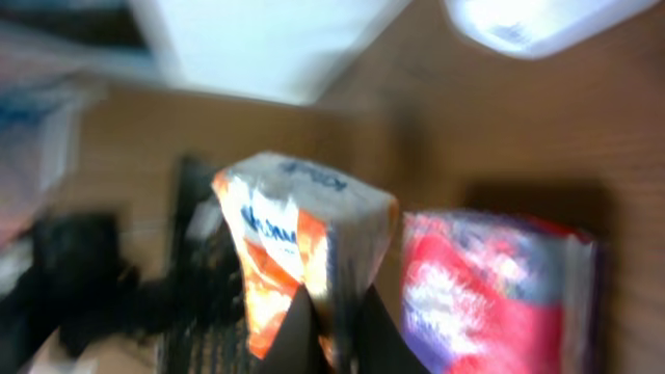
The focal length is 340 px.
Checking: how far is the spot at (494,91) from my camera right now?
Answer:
281 mm
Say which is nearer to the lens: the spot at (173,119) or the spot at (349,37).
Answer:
the spot at (349,37)
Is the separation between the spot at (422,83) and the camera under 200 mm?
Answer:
nope
